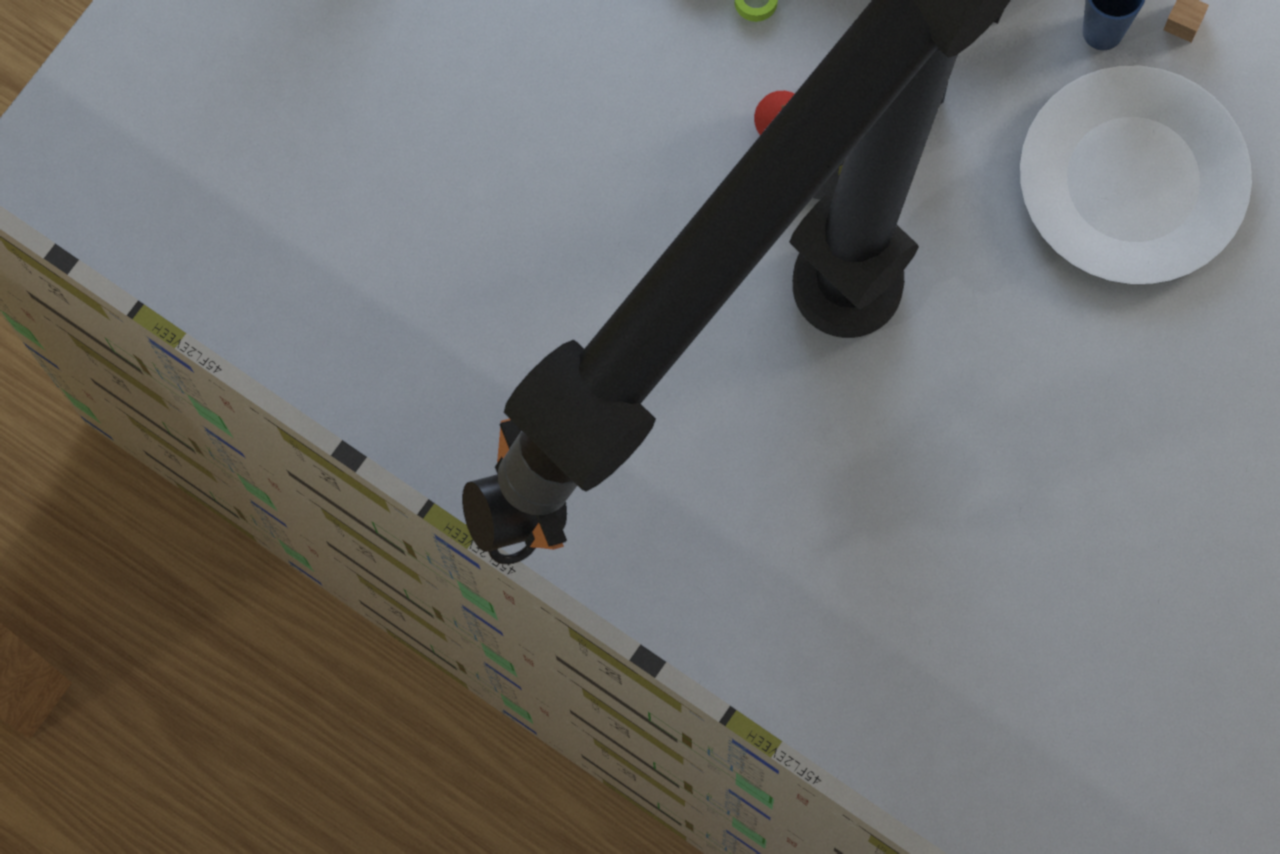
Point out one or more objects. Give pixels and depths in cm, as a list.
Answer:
- plate [1135, 174]: 332.2 cm

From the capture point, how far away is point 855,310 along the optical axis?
3.26 m

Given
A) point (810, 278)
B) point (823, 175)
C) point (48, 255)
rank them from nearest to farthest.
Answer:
point (823, 175)
point (48, 255)
point (810, 278)

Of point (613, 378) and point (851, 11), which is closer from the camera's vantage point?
point (613, 378)

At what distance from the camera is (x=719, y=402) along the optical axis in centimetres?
326.9

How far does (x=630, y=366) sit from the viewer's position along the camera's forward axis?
263.8cm

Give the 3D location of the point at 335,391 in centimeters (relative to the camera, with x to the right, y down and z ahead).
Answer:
(-33.2, -3.9, 328.1)

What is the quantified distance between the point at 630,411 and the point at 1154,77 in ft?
3.19

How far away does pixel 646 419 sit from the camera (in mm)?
2653

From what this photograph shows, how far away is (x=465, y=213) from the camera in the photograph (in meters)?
3.33

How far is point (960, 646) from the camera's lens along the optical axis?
3.20m

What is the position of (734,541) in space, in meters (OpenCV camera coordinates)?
(0.101, 0.123, 3.230)

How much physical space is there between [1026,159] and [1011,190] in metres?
0.04

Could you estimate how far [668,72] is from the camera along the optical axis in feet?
11.05

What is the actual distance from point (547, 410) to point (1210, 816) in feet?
3.09

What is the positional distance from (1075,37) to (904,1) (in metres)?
0.84

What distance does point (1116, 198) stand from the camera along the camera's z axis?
331.5 centimetres

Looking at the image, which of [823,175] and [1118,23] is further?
[1118,23]
